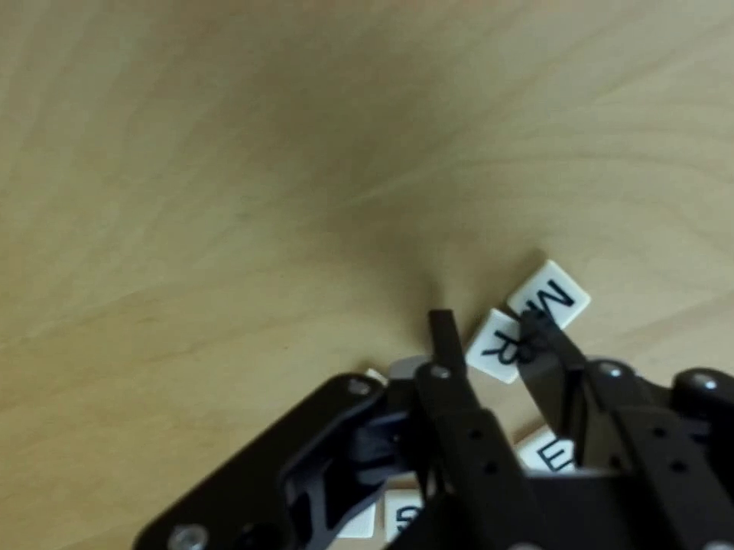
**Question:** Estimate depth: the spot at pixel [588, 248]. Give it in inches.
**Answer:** ~6.6 in.

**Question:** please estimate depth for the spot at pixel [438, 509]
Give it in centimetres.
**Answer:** ~8.7 cm.

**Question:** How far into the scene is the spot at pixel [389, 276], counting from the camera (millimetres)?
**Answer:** ~169 mm.

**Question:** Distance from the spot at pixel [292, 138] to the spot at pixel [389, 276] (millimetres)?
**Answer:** ~49 mm.

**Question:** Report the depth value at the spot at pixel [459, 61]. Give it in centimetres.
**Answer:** ~15.2 cm.

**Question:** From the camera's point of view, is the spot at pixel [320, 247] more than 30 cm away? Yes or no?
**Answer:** No.

